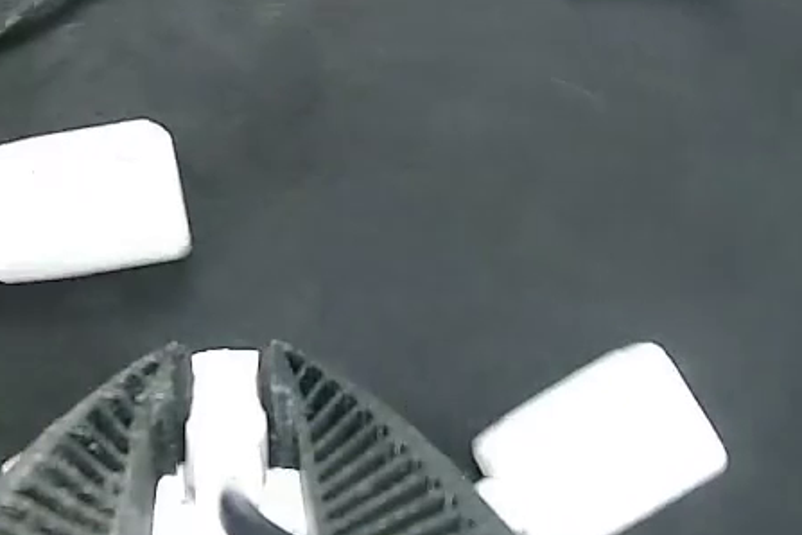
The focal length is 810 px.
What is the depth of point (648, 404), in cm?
18.7
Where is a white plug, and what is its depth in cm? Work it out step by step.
Pixel: (83, 201)
Edge pixels: (48, 136), (71, 275)
Size in the image = √((71 − 48)² + (275 − 136)²) = 141 px
Real size ≈ 3.3 cm
Distance = focal length × real size / size in the image = 810 × 3.3 / 141 = 19.0 cm
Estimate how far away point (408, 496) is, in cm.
9.8
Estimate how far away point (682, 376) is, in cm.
21.1
